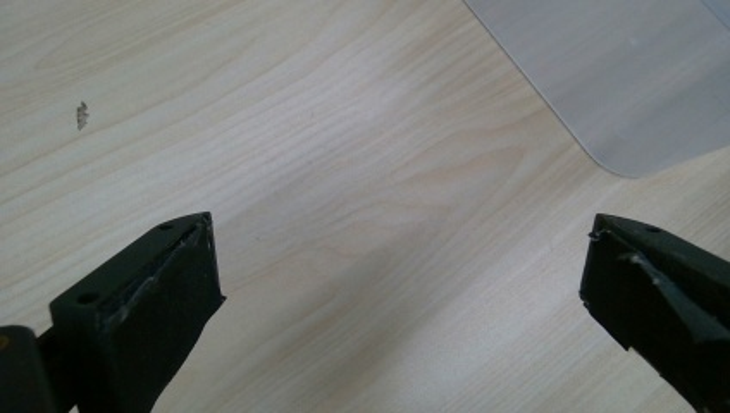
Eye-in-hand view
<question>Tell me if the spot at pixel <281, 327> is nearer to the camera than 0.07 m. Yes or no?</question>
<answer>no</answer>
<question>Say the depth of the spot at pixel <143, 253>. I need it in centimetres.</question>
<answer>approx. 7.1 cm</answer>
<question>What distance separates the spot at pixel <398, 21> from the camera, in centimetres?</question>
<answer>approx. 22.0 cm</answer>
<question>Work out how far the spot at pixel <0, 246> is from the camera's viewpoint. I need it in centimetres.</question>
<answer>approx. 17.4 cm</answer>
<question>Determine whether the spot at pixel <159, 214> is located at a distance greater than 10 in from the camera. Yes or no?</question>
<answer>no</answer>
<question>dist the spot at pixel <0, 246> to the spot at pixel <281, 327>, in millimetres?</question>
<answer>approx. 137 mm</answer>
